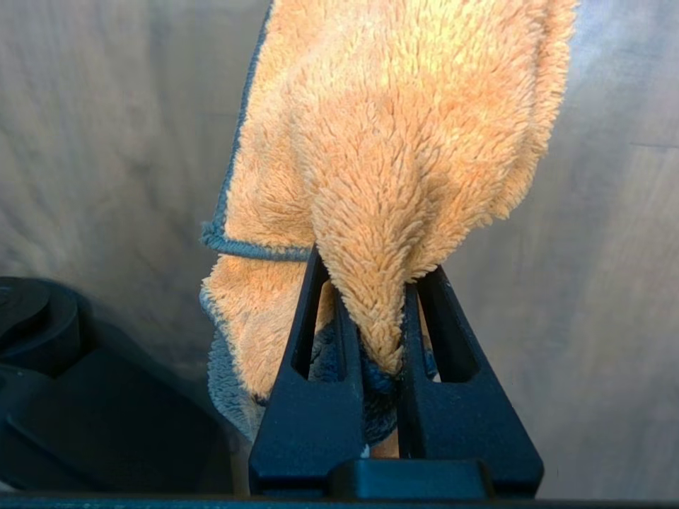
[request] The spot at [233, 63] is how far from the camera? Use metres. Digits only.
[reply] 0.396
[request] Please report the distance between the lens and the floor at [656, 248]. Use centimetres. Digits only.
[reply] 43.7
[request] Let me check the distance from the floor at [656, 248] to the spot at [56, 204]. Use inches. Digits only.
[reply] 23.5
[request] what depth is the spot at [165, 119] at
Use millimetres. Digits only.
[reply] 420
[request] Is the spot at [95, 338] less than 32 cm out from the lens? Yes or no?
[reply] No
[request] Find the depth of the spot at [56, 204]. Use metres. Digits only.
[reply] 0.461
